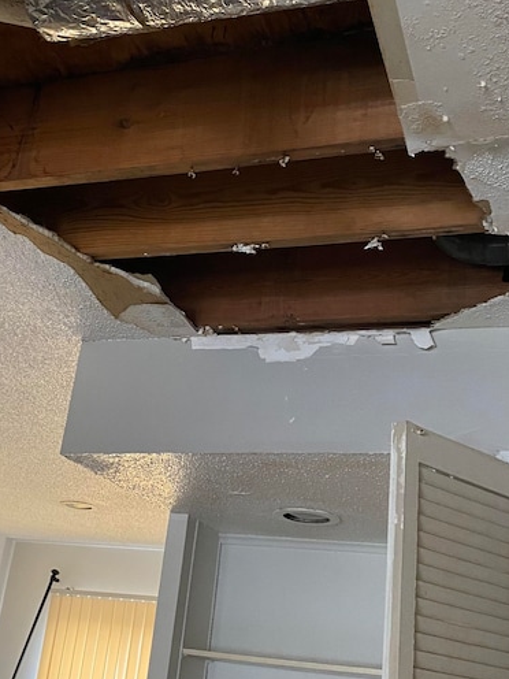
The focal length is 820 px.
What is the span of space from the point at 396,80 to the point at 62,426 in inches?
71.3

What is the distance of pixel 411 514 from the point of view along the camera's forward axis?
53.1 inches

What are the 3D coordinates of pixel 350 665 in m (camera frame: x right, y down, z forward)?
(0.27, 0.91, 2.33)

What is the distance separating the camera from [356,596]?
249cm

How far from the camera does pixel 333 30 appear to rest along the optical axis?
1196mm

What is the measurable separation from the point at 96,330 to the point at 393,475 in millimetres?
808

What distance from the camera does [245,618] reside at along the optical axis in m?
2.54

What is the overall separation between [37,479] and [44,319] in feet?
5.04

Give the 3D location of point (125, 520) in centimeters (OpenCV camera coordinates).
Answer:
(-59, 83, 373)

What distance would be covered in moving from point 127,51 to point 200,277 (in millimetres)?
628

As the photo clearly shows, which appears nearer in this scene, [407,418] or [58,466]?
[407,418]

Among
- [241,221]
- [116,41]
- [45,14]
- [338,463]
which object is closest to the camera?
[45,14]

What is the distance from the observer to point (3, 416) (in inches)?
98.2

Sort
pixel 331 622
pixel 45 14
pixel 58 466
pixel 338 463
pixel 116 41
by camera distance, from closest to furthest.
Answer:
1. pixel 45 14
2. pixel 116 41
3. pixel 338 463
4. pixel 331 622
5. pixel 58 466

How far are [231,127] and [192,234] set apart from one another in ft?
0.99

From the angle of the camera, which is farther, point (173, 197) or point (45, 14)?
point (173, 197)

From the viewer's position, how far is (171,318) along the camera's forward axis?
1.77 meters

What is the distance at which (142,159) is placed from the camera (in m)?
1.25

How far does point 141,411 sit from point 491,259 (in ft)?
2.66

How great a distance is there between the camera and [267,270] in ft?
5.79

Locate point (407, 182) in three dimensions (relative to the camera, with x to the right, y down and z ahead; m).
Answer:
(0.25, -0.26, 1.38)

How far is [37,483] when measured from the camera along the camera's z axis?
10.7 feet

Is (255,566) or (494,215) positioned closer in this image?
(494,215)
